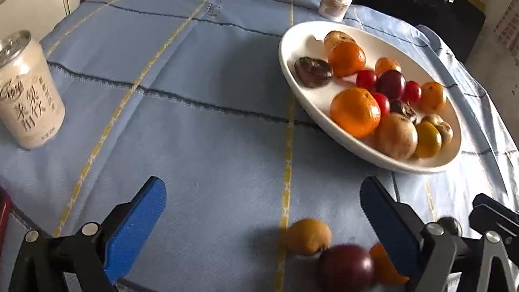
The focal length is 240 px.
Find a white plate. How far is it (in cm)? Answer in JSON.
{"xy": [303, 40], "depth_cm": 30.2}
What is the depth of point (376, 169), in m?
0.206
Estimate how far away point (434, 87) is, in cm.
26.0
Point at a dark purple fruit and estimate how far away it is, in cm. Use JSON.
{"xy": [344, 271], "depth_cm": 11.1}
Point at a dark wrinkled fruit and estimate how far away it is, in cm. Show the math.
Pixel: (314, 73)
Endpoints: (294, 68), (332, 77)
Size in the image = sqrt((332 - 294)^2 + (77 - 68)^2) = 39 px
True size: about 4.1 cm
Distance from the camera = focal length * true size / size in the image = 240 * 4.1 / 39 = 25.2 cm
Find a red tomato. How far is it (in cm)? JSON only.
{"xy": [366, 79], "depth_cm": 26.0}
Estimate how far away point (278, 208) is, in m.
0.165
